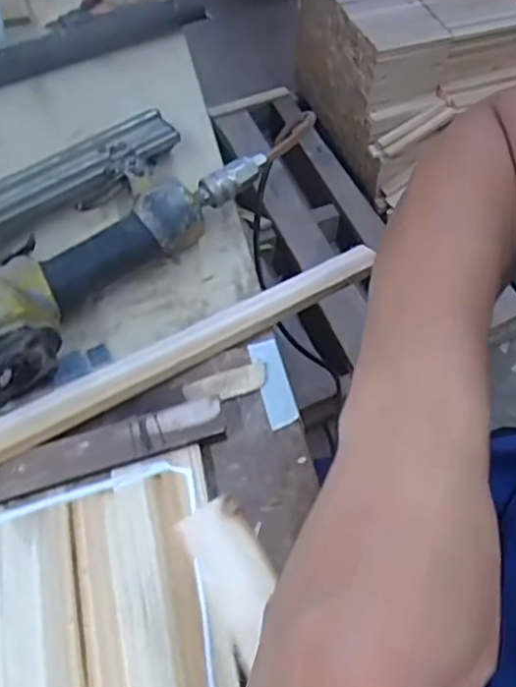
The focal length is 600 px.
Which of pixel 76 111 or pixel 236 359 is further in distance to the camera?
pixel 76 111

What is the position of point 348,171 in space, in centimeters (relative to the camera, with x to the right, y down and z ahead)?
(20.3, -38.6, 130.3)

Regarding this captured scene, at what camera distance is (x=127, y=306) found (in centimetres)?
46.1

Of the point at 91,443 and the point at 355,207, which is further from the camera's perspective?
the point at 355,207

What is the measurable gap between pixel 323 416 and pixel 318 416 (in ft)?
0.033

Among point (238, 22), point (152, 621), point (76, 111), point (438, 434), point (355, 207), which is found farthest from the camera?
point (238, 22)

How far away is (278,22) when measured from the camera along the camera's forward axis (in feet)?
5.699

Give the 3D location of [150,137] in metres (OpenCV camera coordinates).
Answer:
(-0.088, -0.173, 0.506)

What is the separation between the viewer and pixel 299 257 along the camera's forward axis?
4.014 feet

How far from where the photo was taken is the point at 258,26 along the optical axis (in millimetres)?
1729

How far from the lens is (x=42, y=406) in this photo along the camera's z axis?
40.6cm

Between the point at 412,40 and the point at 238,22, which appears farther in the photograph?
the point at 238,22

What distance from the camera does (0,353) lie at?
38.9cm

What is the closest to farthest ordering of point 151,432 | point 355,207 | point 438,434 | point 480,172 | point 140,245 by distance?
point 438,434 → point 480,172 → point 151,432 → point 140,245 → point 355,207

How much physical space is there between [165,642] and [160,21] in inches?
20.55

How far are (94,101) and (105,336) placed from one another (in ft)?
0.827

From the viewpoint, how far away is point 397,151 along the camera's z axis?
1.151m

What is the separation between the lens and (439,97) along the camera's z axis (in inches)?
44.06

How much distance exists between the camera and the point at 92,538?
0.367 m

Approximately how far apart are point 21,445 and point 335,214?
0.982 metres

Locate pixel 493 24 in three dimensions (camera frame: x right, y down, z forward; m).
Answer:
(0.451, -0.614, 1.067)

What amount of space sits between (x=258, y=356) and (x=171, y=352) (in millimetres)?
59

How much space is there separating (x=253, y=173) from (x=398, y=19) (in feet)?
2.713
